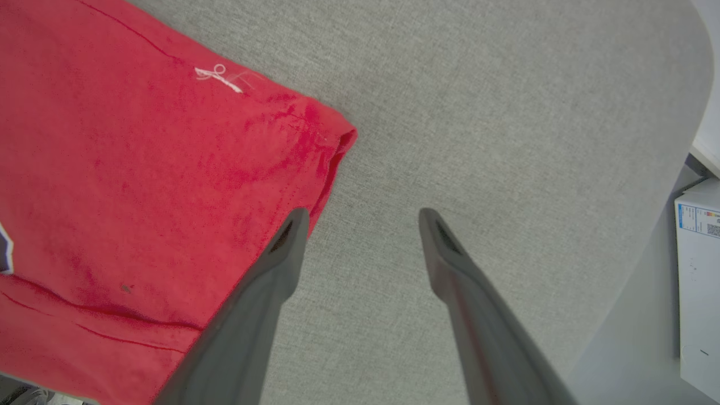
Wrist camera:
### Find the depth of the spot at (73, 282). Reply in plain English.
In this image, the depth of the spot at (73, 282) is roughly 157 millimeters.

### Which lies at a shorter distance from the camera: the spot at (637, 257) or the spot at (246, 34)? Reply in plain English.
Comparing the spot at (637, 257) with the spot at (246, 34), the nearer to the camera is the spot at (246, 34).

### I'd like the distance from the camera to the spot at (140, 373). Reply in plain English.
Measured from the camera, the spot at (140, 373) is 173 millimeters away.

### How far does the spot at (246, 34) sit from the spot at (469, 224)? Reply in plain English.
A straight line from the spot at (469, 224) to the spot at (246, 34) would be 178 millimeters long.

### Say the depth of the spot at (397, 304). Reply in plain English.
Relative to the camera, the spot at (397, 304) sits at a depth of 197 millimeters.

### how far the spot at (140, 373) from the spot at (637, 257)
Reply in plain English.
distance from the spot at (140, 373) to the spot at (637, 257) is roughly 401 millimeters

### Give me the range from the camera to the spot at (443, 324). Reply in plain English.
In camera coordinates, the spot at (443, 324) has a depth of 208 millimeters.

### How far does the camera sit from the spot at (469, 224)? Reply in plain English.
The distance between the camera and the spot at (469, 224) comes out to 193 millimeters.

